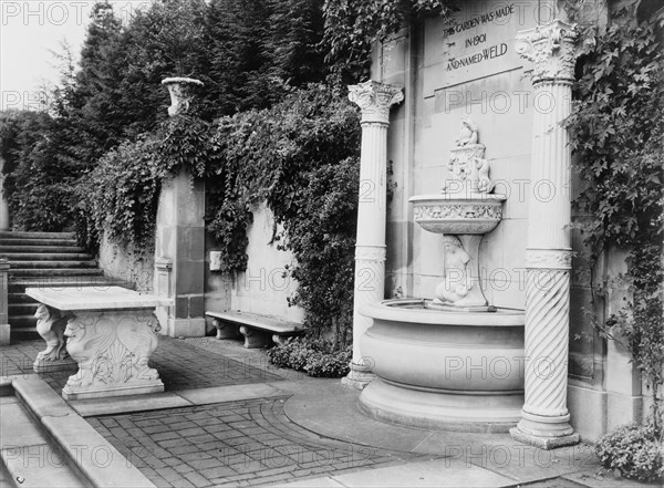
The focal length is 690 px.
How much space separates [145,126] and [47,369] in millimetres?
10221

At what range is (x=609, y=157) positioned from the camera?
5.22m

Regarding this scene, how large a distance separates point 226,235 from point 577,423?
22.5 feet

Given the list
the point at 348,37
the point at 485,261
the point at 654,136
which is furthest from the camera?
the point at 348,37

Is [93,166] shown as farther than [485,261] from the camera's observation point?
Yes

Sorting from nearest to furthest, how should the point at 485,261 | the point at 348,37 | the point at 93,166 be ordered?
the point at 485,261 < the point at 348,37 < the point at 93,166

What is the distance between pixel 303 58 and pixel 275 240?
3407mm

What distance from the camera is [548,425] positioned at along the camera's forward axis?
5258 millimetres

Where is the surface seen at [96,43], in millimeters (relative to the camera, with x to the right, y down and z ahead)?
(-6833, -5820, 19953)

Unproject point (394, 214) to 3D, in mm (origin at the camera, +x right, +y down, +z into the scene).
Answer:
(718, -343, 7883)

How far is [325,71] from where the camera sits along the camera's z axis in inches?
433

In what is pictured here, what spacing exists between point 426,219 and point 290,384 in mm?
2457

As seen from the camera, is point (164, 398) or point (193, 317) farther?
point (193, 317)

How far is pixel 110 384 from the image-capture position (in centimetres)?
688

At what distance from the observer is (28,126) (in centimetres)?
1930

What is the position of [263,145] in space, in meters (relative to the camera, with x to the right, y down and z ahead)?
(-0.99, -1.44, 10.02)

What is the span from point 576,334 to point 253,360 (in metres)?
4.75

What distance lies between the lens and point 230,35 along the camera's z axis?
1453cm

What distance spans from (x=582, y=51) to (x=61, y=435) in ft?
16.5

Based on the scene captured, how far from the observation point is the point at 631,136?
502cm

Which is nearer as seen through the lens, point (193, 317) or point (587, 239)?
point (587, 239)

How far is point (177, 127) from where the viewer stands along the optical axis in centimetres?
1090

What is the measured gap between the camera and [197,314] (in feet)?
36.9
